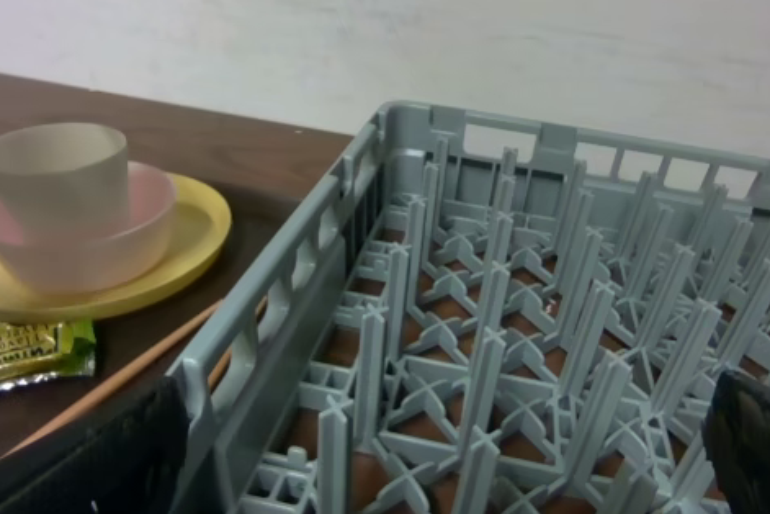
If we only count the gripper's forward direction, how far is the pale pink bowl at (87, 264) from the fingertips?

Close to 21.0 cm.

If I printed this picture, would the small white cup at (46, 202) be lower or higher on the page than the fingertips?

The small white cup at (46, 202) is higher in the picture.

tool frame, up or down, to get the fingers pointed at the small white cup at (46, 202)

The gripper should go down.

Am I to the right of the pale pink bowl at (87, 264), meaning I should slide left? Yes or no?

Yes

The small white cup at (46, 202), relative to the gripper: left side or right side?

From what I can see, left.

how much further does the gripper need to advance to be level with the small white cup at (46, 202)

Roughly 20.6 cm.

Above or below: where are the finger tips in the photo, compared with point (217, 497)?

In the photo, the finger tips are above point (217, 497).

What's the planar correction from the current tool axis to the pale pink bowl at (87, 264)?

Move 21.5 cm to the left and 8.3 cm down.

